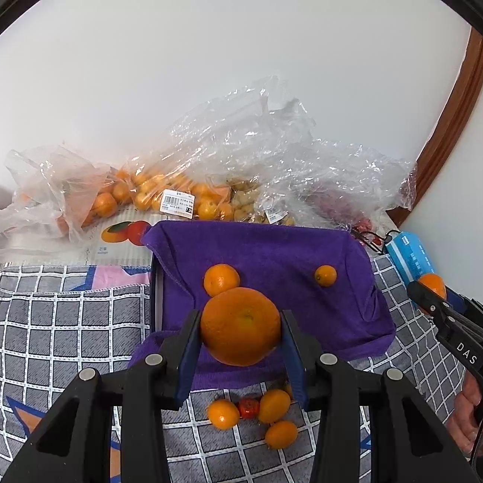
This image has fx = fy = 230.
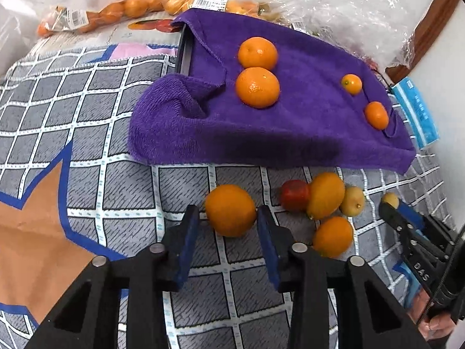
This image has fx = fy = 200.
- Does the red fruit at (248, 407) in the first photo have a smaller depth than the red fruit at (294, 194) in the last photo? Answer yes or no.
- No.
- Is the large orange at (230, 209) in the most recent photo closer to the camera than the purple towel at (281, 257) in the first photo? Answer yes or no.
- Yes.
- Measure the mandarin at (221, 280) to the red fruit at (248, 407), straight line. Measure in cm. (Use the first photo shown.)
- Around 14.5 cm.
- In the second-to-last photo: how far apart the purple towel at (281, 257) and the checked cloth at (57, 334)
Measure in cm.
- Around 33.3 cm.
